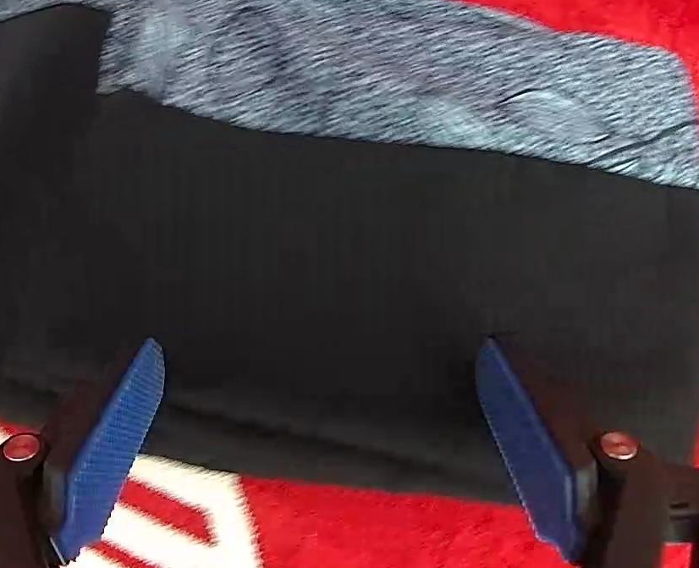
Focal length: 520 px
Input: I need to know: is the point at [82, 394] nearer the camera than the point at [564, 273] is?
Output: Yes.
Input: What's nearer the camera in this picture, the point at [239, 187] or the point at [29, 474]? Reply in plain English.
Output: It looks like the point at [29, 474] is nearer.
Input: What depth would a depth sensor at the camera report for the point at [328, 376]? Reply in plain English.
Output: 13.7 cm.
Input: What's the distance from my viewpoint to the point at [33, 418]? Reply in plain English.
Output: 14.9 cm.
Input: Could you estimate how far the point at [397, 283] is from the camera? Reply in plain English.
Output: It's 14.0 cm away.
